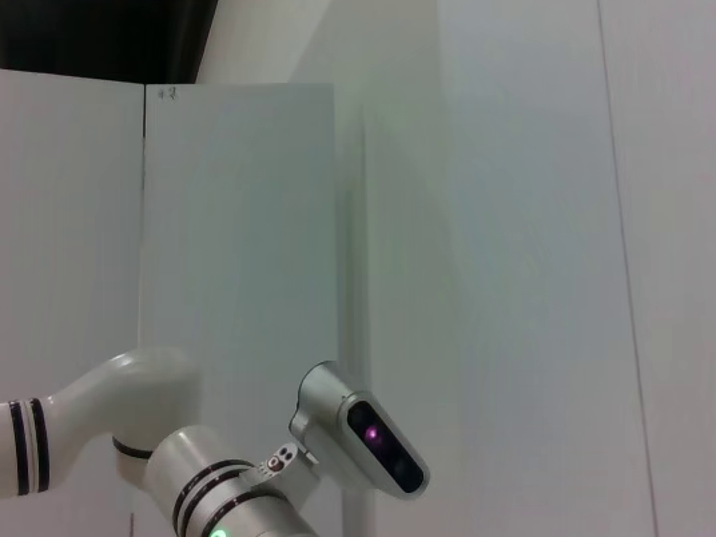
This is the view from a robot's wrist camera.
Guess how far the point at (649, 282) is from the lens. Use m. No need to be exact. I'd say 0.7 meters.
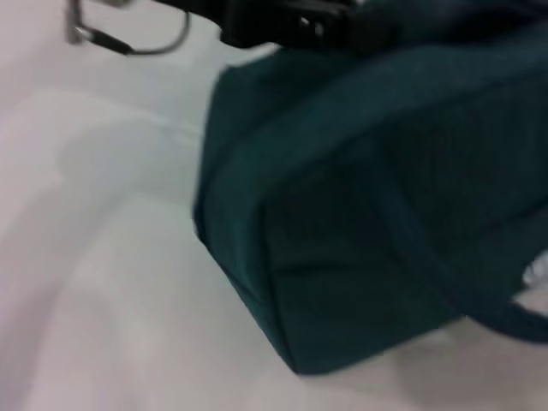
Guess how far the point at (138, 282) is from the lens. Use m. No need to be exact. I'd say 0.4 meters.
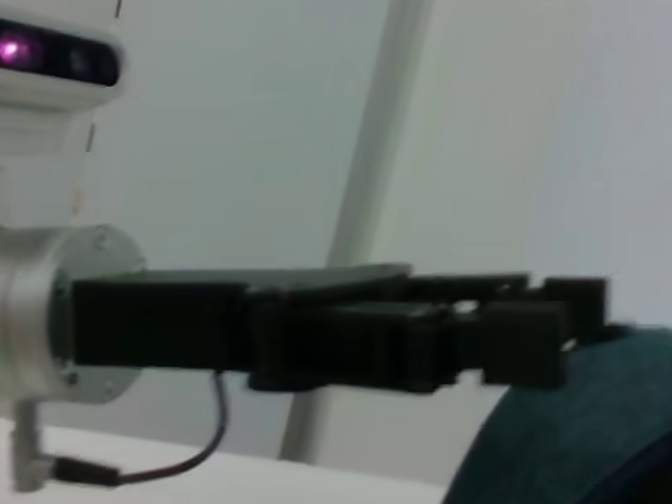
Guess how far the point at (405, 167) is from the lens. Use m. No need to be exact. I'd say 1.1 meters.
